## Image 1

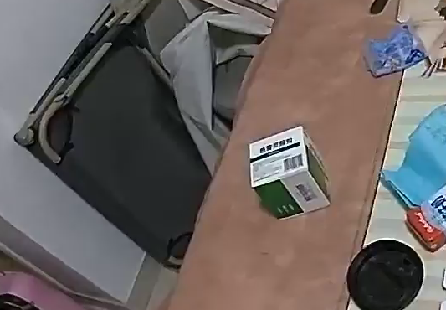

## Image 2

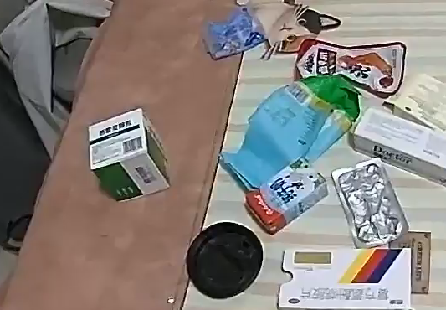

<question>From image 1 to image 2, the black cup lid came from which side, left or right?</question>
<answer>Right</answer>
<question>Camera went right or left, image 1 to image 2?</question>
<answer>Right</answer>
